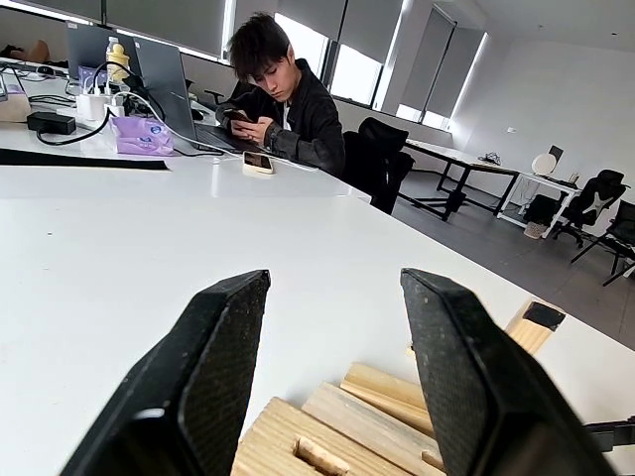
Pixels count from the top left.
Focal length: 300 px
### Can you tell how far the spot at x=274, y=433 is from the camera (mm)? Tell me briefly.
In camera coordinates, the spot at x=274, y=433 has a depth of 204 millimeters.

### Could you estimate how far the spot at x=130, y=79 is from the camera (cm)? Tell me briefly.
The distance between the lens and the spot at x=130, y=79 is 87 centimeters.

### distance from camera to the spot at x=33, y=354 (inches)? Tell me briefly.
The distance between the lens and the spot at x=33, y=354 is 9 inches.

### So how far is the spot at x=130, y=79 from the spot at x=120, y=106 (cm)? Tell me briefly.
Measured point to point, the spot at x=130, y=79 and the spot at x=120, y=106 are 20 centimeters apart.

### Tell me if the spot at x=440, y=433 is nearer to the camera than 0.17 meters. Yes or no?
yes

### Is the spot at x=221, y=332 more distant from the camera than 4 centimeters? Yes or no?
yes

